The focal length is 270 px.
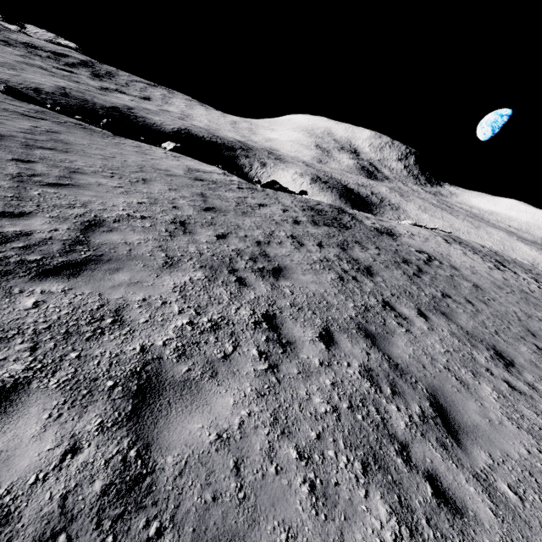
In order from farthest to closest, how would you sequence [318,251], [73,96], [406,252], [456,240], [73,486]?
[73,96]
[456,240]
[406,252]
[318,251]
[73,486]

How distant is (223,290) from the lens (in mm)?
4879

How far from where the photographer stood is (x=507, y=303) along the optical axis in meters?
11.6

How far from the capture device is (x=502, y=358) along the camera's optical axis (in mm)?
6535

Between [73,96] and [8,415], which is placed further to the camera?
[73,96]

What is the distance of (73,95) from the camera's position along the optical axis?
77.6 metres

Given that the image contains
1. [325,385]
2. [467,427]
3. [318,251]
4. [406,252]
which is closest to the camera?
[325,385]

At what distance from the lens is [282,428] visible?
8.96 feet

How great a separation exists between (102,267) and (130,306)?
1.11m

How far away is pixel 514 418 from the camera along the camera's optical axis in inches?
176

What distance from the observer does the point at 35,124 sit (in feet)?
38.8

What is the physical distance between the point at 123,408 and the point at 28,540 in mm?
900

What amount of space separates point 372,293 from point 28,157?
10584 mm

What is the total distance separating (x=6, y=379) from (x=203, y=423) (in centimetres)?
167

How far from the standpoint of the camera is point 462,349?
6277 mm

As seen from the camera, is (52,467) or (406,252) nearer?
(52,467)

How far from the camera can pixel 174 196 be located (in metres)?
9.20

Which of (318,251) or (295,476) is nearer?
(295,476)

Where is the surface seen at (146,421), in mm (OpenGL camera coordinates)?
(-1071, -1289, -2324)

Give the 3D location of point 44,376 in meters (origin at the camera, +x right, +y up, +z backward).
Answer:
(-1.99, -0.93, -2.38)

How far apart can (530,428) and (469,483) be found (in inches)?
98.1

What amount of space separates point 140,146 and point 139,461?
58.2ft

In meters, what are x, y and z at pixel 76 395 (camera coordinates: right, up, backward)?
(-1.67, -1.07, -2.33)
